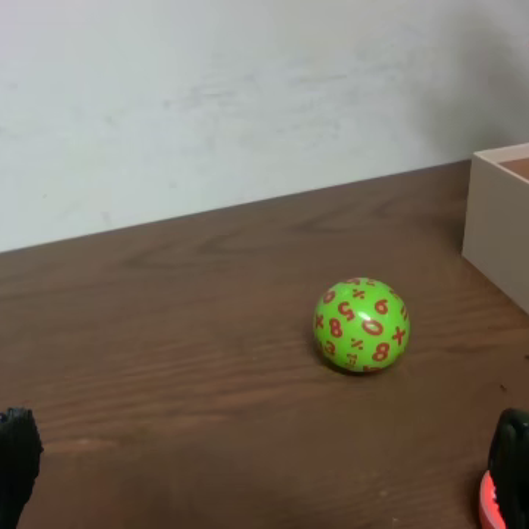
(1) Looking at the green ball, how wide is it (centimeters)?
Solution: It measures about 6.3 cm.
